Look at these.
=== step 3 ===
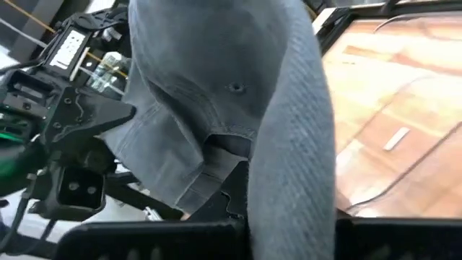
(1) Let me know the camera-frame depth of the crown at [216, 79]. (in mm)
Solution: approx. 138 millimetres
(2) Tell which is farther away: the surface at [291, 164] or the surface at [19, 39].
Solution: the surface at [19, 39]
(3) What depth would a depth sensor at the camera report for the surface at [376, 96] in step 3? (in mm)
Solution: approx. 406 millimetres
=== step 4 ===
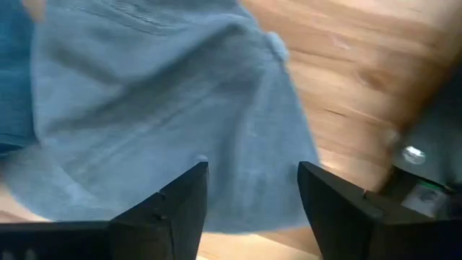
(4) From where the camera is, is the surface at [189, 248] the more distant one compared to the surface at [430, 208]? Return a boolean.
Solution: false
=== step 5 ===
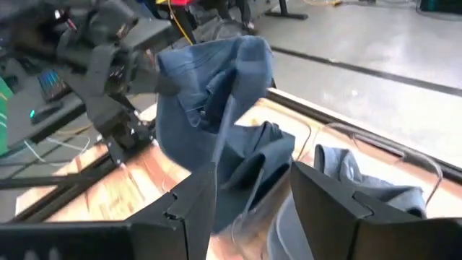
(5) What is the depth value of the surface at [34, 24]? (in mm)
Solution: approx. 250 millimetres
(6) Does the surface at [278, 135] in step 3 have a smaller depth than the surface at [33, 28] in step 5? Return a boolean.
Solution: true
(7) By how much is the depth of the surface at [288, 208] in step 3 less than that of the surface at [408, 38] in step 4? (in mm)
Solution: 88 millimetres
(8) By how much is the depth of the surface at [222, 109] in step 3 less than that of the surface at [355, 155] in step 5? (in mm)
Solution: 316 millimetres
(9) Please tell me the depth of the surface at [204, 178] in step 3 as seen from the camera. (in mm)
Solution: approx. 159 millimetres
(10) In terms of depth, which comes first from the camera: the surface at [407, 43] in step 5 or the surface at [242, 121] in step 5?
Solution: the surface at [242, 121] in step 5
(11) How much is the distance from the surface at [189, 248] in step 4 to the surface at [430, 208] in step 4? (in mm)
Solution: approx. 153 millimetres
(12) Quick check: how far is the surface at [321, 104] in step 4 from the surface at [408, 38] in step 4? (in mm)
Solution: approx. 64 millimetres
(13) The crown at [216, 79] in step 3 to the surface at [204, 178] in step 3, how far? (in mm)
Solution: approx. 66 millimetres
